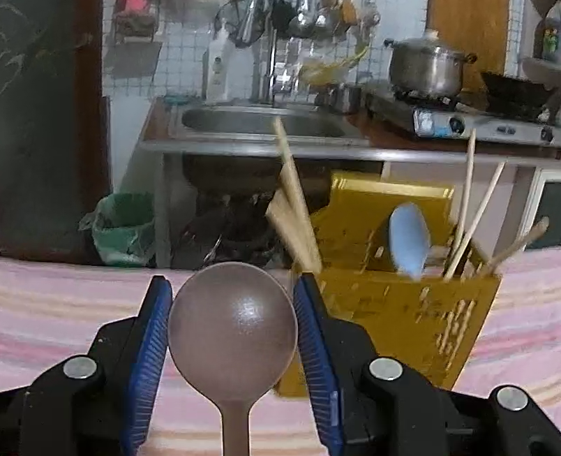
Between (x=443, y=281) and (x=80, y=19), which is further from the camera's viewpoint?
(x=80, y=19)

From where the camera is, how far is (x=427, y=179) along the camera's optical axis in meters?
1.180

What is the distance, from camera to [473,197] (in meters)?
1.278

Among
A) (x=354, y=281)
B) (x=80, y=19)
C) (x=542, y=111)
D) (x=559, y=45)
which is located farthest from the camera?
(x=559, y=45)

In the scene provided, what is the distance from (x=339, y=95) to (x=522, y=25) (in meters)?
1.035

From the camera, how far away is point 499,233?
4.583 ft

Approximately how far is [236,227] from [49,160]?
775mm

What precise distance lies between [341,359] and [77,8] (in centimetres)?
156.5

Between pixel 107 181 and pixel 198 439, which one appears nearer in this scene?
pixel 198 439

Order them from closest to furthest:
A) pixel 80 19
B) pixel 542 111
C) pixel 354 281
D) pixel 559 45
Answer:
pixel 354 281
pixel 80 19
pixel 542 111
pixel 559 45

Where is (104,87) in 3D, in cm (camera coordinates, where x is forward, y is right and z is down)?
(137.9, -62.1, -49.3)

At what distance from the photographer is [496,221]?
4.477 feet

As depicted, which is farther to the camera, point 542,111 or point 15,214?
point 15,214

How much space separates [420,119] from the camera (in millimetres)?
1135

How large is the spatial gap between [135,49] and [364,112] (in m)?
0.834

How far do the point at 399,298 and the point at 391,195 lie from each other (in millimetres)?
88

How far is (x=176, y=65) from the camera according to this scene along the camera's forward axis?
54.72 inches

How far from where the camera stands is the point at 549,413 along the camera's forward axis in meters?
0.311

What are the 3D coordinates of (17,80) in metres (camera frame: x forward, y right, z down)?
(1.307, -0.966, -0.530)

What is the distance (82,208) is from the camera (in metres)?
1.577

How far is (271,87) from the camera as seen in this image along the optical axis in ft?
4.651

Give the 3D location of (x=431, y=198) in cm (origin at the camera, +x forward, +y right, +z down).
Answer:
(33.9, 12.4, -2.2)

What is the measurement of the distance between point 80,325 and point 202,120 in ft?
2.918
